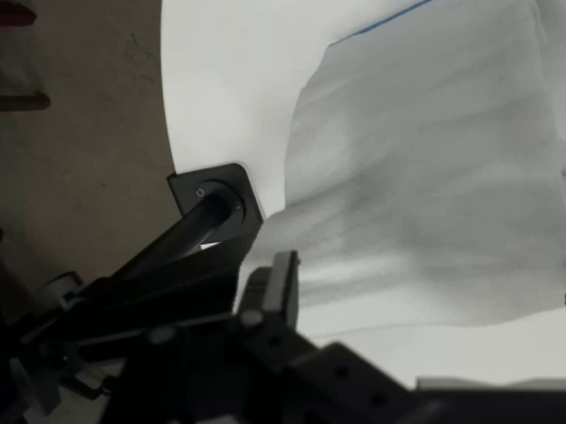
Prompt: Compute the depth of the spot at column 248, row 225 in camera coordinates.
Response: The distance between the lens and the spot at column 248, row 225 is 498 mm.

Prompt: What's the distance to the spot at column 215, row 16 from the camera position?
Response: The spot at column 215, row 16 lies at roughly 431 mm from the camera.

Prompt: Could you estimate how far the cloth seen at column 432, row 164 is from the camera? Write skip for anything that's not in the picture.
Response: The picture puts the cloth seen at column 432, row 164 at a depth of 193 mm.

